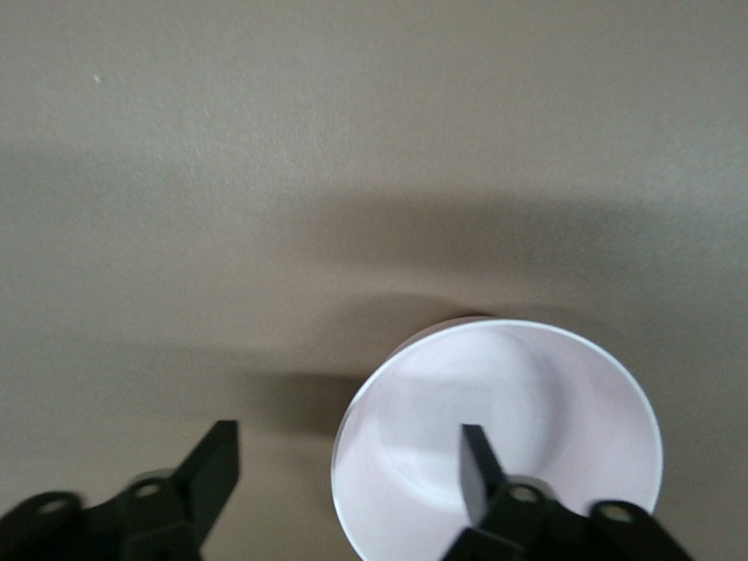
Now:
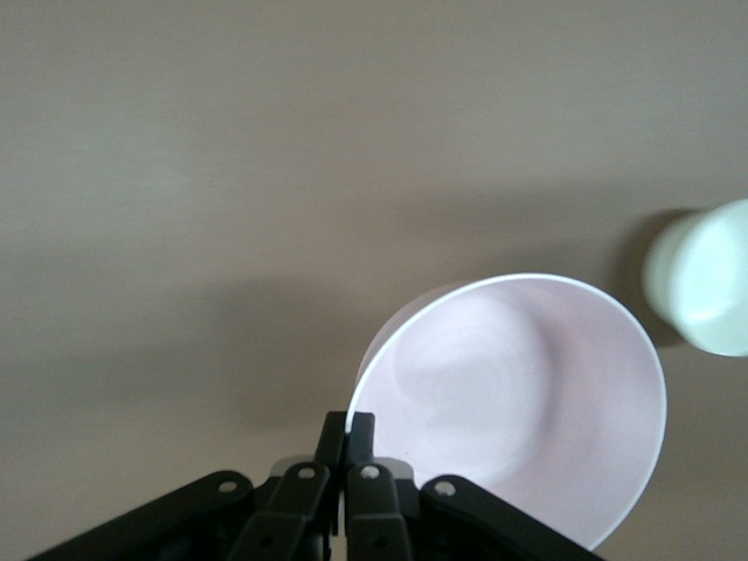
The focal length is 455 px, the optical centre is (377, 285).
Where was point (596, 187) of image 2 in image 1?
out of view
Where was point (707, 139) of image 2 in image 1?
out of view
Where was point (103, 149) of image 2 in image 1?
[512, 200]
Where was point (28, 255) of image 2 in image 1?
[343, 340]
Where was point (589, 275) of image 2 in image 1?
out of view
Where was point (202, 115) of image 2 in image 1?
[685, 177]
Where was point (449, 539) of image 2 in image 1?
on the gripper
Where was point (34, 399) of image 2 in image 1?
[280, 542]
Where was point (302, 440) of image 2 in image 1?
out of view
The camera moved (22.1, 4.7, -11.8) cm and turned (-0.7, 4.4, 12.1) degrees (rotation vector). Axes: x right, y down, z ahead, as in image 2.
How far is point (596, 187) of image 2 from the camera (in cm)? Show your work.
Same point in image 1: out of view, so can't triangulate
Estimated depth ≈ 35.5 cm
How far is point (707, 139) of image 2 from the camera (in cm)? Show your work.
Same point in image 1: out of view, so can't triangulate
Estimated depth ≈ 35.6 cm
